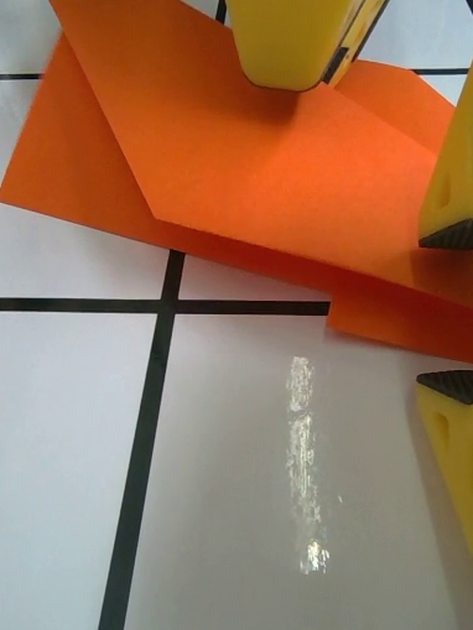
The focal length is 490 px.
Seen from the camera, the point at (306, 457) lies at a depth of 8.8 centimeters.
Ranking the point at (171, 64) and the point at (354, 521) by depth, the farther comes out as the point at (171, 64).
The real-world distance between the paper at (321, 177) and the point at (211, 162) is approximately 2.3 centimeters.
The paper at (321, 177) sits 9.9 centimeters from the camera.
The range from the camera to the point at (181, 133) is 10.6 centimeters.
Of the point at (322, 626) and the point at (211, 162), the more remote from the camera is the point at (211, 162).
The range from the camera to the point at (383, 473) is 8.5 centimeters.
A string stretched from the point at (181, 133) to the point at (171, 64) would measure 1.8 centimeters.
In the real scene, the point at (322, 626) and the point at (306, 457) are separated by 2.6 centimeters, point to point.
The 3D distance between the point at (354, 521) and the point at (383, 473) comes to 1.0 centimeters.
